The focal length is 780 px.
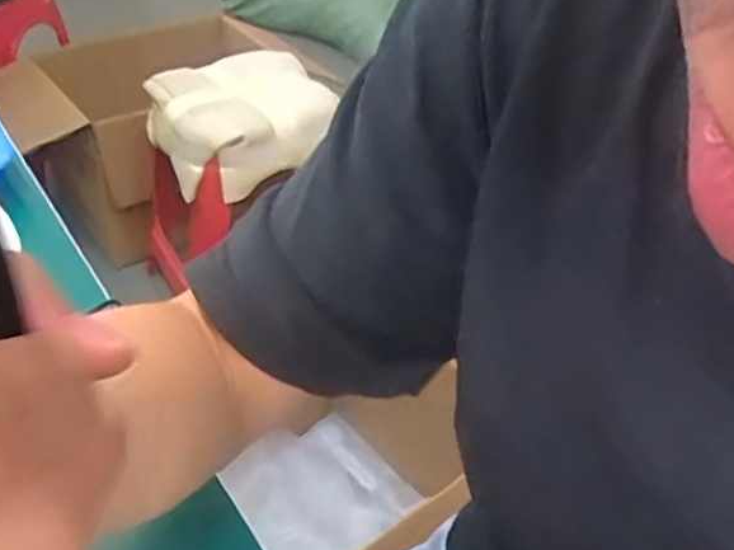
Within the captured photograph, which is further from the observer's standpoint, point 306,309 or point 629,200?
point 306,309

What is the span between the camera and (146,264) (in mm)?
1697

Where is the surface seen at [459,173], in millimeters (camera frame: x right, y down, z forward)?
(34, -38, 301)

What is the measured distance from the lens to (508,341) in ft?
1.06

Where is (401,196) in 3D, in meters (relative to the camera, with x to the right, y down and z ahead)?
(0.013, -0.030, 0.309)

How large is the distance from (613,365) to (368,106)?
0.449ft

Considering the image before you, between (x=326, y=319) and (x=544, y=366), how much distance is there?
8.9 centimetres

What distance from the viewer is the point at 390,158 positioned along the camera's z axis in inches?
12.21

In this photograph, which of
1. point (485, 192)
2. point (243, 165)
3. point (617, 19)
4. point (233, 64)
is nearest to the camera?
point (617, 19)

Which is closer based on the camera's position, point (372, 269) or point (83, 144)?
point (372, 269)

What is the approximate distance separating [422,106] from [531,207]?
0.06 meters

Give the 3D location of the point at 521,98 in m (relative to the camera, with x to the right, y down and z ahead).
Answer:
(0.053, -0.061, 0.283)

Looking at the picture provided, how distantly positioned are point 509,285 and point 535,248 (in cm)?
2.0

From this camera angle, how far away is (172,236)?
1642 millimetres

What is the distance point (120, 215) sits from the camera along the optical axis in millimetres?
1635

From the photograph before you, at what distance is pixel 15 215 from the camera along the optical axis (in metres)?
0.62

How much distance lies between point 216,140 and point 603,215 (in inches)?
43.77

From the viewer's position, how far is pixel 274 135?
1331 mm

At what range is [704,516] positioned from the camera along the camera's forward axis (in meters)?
0.28

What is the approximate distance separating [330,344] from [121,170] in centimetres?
138.4

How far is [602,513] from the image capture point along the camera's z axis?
0.32 metres

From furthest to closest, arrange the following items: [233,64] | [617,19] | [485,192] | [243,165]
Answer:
[233,64]
[243,165]
[485,192]
[617,19]

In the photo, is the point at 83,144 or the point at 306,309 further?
the point at 83,144
